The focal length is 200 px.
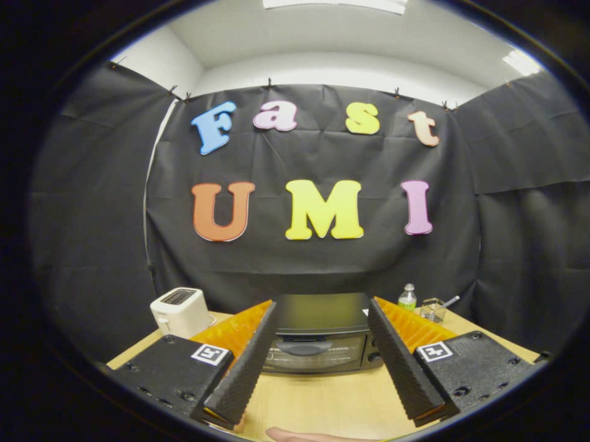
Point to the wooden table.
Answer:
(324, 399)

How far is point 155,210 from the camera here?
2.692ft

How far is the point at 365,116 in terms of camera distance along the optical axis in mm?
907

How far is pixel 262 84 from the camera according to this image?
3.106ft

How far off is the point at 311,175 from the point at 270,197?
0.221 meters

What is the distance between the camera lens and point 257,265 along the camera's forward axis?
83.0cm

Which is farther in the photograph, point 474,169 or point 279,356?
point 474,169

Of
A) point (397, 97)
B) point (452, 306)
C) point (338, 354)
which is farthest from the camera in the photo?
point (397, 97)

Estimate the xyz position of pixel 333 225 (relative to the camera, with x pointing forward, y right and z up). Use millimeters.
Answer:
(851, 167, -23)

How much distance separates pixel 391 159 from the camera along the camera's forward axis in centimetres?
87.9

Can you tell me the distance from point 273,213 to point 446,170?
0.971m

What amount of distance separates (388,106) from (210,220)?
1245 millimetres

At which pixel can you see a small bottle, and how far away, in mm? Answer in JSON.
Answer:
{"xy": [409, 296], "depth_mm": 509}

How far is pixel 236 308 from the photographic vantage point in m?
0.801

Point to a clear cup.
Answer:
[432,310]

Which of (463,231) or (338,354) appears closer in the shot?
(338,354)

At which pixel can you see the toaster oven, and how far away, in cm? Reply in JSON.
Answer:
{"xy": [318, 334], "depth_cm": 33.2}

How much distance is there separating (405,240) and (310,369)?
743 mm

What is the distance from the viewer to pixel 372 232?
0.835 meters

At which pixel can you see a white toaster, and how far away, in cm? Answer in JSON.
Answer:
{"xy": [181, 312], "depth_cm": 43.1}

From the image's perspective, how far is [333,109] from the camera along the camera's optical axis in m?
0.915

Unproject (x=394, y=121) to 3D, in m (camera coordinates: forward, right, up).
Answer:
(0.908, 0.553, 0.684)
